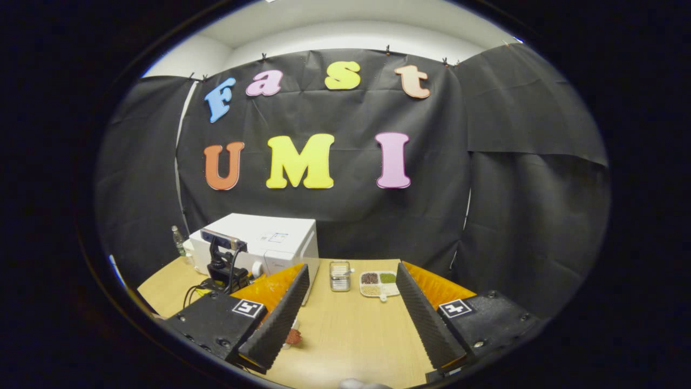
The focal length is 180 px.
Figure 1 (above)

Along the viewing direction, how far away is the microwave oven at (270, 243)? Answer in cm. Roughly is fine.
46

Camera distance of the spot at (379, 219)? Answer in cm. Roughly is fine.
86

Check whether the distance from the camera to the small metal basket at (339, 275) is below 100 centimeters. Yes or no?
Yes

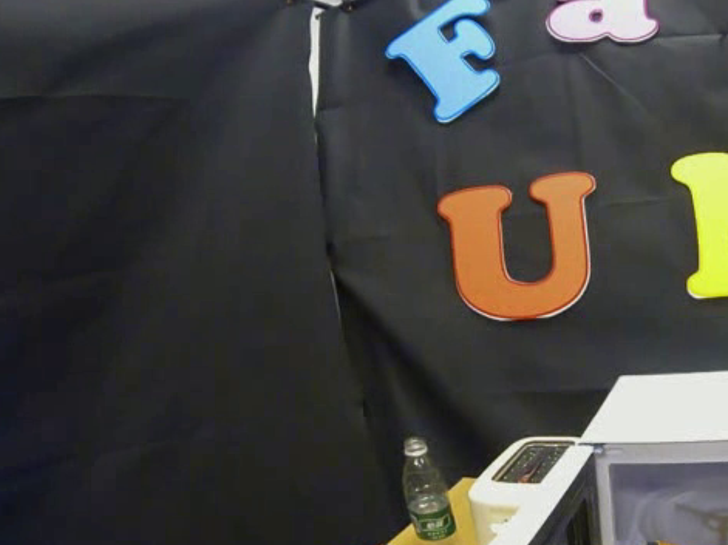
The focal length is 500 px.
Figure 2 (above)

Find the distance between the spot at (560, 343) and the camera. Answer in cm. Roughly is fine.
81

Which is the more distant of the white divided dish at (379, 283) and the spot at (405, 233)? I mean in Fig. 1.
spot at (405, 233)

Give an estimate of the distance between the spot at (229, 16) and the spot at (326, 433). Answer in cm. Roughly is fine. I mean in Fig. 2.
104

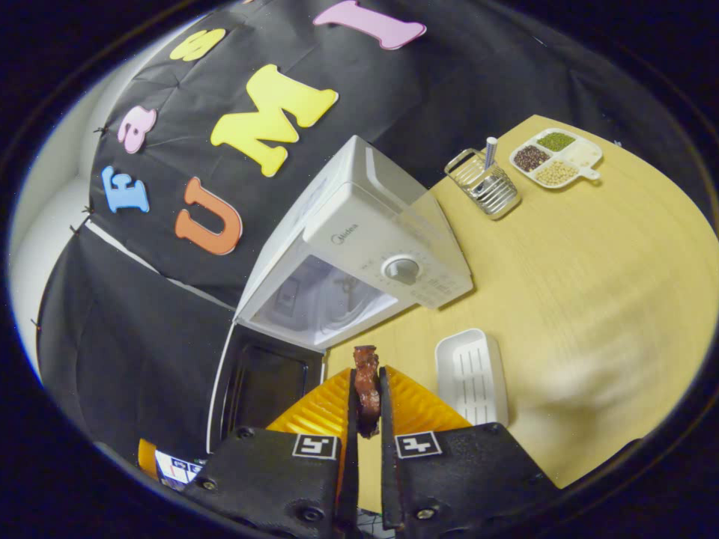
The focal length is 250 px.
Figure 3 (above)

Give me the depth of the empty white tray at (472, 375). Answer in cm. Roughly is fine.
26

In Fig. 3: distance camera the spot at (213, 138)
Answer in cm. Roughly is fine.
56

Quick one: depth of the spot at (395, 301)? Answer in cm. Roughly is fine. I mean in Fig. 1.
50

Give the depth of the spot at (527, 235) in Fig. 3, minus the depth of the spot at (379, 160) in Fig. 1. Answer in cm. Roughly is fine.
-50

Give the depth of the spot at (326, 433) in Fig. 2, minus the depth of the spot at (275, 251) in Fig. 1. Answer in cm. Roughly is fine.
52

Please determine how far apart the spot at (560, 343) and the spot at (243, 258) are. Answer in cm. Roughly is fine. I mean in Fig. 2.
61

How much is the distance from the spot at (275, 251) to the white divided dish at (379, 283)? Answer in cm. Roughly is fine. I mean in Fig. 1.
43

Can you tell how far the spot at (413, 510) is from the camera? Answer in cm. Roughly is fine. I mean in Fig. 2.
55

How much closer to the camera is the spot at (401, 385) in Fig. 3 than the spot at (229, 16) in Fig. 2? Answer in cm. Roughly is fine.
85

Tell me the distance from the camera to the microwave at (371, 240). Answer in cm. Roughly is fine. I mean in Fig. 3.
26

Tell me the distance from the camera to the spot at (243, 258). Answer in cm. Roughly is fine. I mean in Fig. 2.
93

